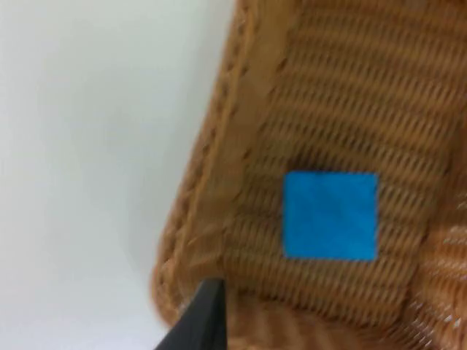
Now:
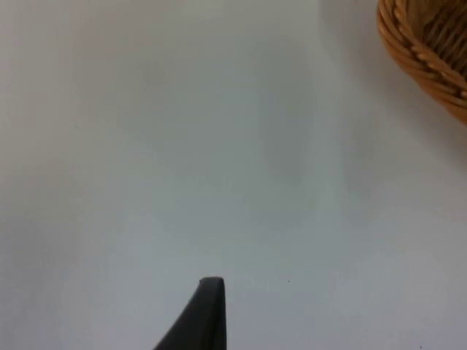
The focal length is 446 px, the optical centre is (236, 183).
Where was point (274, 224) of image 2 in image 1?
out of view
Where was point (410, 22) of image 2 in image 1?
[183, 296]
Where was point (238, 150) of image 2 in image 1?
out of view
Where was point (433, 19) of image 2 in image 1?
[221, 248]
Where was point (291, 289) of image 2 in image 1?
out of view
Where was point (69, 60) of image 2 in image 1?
out of view
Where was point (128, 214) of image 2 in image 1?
out of view
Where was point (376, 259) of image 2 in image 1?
out of view
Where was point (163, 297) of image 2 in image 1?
out of view
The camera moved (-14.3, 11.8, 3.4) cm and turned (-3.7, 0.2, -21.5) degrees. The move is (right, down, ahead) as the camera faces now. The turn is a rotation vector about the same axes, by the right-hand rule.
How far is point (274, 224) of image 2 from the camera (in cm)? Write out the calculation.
Same point in image 1: out of view, so can't triangulate
Estimated depth: about 29.3 cm
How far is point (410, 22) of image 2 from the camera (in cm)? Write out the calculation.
Same point in image 1: (183, 296)
Lens distortion: small
With the camera's turn undone = (183, 296) rotated by (3.7, -0.2, 21.5) degrees = (150, 239)
Disparity in x = 150 - 410 = -260 px
Pixels from centre = 150 - 236 = -86 px
Depth = (focal length * move right - pixels from centre * move ahead) / disparity = (446 * (-14.3) - (-86) * 3.4) / (-260) = (-6377.8 - (-292.4)) / (-260) = -6085.4 / (-260) = 23.4 cm
